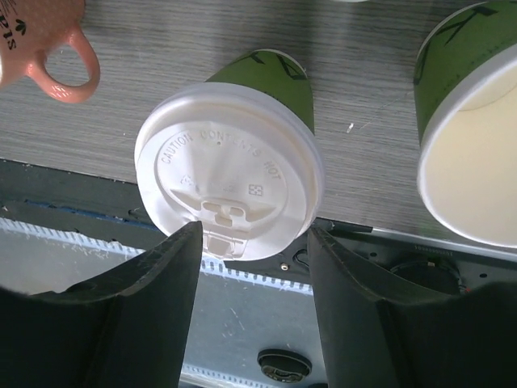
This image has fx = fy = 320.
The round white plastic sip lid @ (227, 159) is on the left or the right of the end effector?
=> left
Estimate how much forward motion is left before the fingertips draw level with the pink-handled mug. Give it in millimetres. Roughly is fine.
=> 94 mm
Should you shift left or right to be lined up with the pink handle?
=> left
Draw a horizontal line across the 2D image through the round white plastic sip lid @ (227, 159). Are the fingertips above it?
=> no
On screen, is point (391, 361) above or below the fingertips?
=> below
